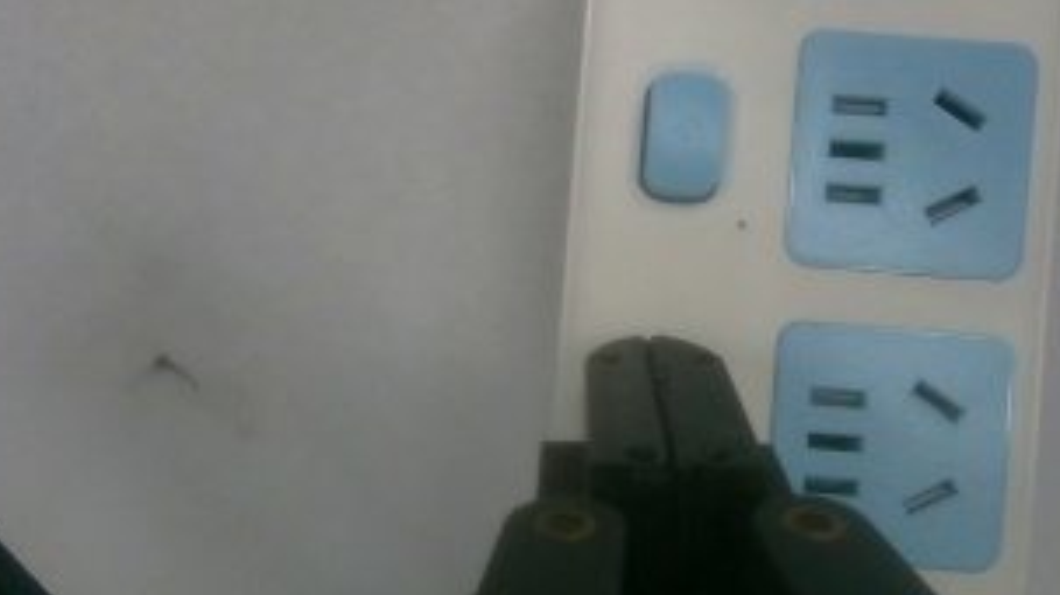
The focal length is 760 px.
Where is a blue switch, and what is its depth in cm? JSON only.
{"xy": [680, 138], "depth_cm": 10.8}
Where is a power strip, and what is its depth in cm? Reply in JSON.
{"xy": [820, 155], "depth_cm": 10.9}
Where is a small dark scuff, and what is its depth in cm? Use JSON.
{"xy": [166, 369], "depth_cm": 14.1}
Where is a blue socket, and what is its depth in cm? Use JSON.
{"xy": [893, 442], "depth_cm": 10.8}
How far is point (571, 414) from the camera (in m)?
0.092
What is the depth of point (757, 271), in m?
0.109
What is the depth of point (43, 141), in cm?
14.0
